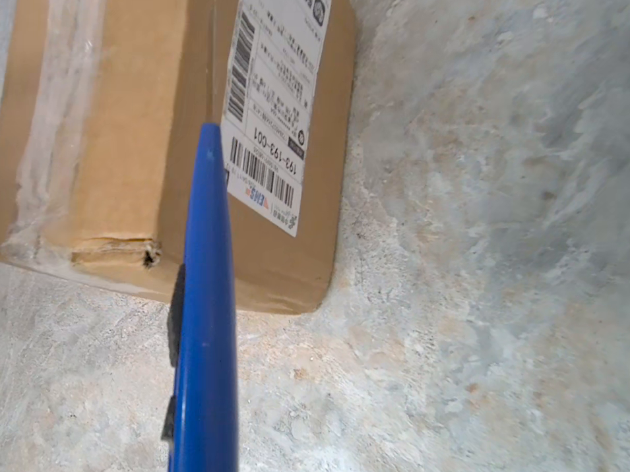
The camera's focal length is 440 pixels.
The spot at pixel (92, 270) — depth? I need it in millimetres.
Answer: 161
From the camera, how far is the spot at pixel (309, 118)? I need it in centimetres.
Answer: 25.3
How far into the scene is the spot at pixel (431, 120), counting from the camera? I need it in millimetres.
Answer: 286
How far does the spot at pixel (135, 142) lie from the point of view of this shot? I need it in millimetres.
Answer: 155
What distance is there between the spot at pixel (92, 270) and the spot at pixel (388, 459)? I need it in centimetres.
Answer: 18.7
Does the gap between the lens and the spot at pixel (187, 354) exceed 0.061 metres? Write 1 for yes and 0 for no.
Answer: 1
